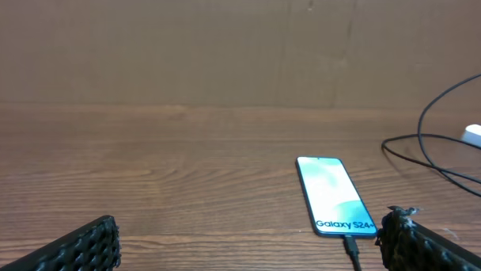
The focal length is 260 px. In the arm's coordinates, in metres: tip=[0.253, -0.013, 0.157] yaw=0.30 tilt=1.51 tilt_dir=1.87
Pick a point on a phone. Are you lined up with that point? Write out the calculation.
Phone: pixel (341, 218)
Spot straight below the gripper: below the picture
Offset right in the picture ~ 0.137 m
Offset up in the picture ~ 0.163 m
Picture right, in the arm's axes = (cos(yaw), sin(yaw)) = (cos(0.30), sin(0.30)) = (0.955, 0.296)
Picture up, in the arm's axes = (-sin(yaw), cos(yaw)) = (-0.296, 0.955)
Move = offset right * picture right + offset up * picture up = 0.137 * (0.955, 0.296) + 0.163 * (-0.296, 0.955) = (0.083, 0.196) m
New position = tip + move = (0.253, -0.013) + (0.083, 0.196) = (0.336, 0.183) m
Distance to move = sqrt(0.083**2 + 0.196**2) = 0.213 m
Lined up (within 0.02 m)? 0.213 >= 0.02, so no
